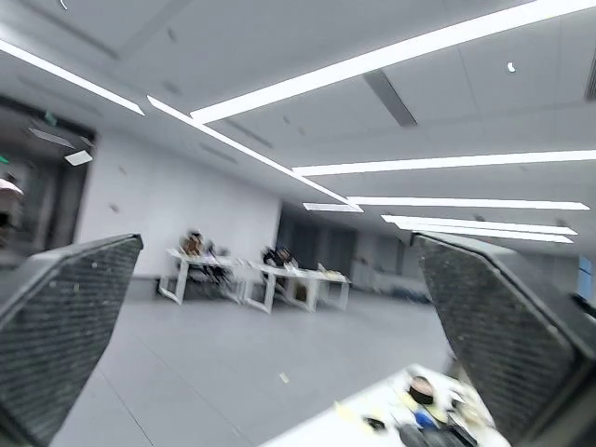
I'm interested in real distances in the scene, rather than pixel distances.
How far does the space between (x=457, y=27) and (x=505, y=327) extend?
224.8 cm

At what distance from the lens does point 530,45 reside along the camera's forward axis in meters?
1.843

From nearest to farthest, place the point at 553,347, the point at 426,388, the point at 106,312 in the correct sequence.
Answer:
the point at 553,347 < the point at 106,312 < the point at 426,388

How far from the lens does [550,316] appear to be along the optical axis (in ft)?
0.202

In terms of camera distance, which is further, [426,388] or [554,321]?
[426,388]

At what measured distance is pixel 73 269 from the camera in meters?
0.077

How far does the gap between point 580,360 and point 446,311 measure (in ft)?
0.118

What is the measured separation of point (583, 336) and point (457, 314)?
3.0 centimetres

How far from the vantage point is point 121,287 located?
0.097 meters

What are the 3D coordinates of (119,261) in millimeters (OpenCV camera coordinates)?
(-58, 9, 95)

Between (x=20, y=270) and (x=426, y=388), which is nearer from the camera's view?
(x=20, y=270)

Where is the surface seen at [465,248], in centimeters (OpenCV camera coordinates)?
(5.0, 0.4, 8.2)

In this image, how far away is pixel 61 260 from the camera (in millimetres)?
75

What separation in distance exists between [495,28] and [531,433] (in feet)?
7.499

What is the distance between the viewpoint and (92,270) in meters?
0.084

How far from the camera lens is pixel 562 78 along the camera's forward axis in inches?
80.45

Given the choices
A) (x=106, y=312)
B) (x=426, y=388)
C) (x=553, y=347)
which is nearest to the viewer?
(x=553, y=347)

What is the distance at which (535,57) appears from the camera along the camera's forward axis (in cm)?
193.0

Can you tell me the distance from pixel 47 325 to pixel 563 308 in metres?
0.123

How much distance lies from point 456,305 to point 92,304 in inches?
4.33

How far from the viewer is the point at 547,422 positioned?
0.202ft

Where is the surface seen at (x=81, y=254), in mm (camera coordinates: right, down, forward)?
(-60, 6, 80)
